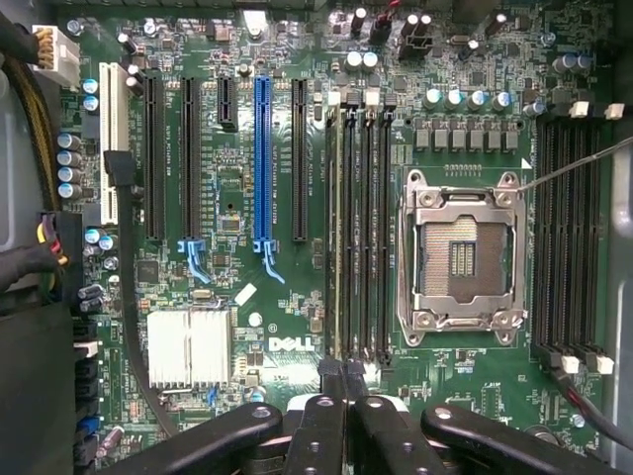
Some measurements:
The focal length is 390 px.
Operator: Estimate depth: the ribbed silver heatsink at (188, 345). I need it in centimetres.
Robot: 22
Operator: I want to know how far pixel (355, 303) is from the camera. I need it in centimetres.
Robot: 23
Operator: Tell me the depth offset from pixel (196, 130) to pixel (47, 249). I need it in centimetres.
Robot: -5
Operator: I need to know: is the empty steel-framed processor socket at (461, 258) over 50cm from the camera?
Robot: nope
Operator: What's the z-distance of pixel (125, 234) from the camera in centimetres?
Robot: 21
